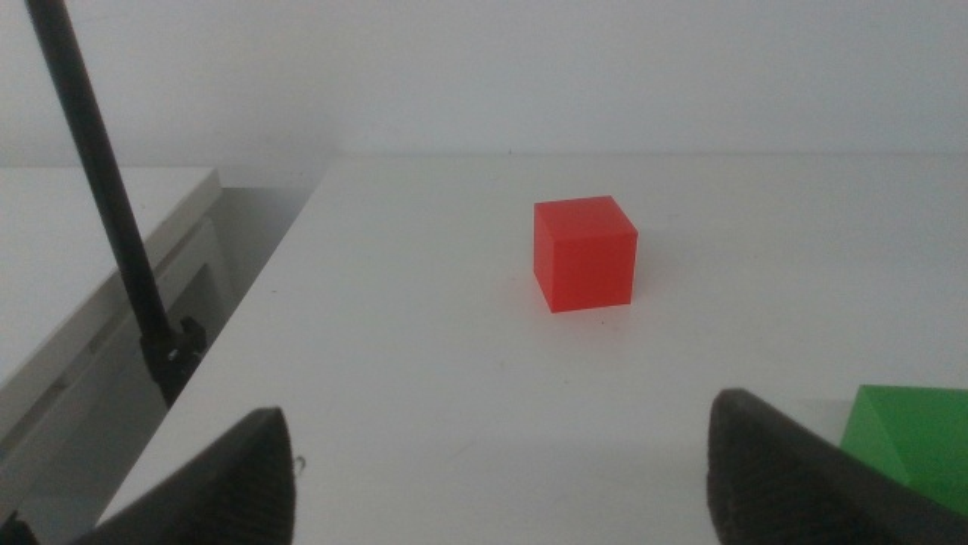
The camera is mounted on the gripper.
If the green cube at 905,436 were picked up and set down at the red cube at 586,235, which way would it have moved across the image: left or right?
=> Left
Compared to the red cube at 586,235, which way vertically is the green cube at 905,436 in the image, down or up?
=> Down
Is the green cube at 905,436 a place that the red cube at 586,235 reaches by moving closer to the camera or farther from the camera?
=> Closer
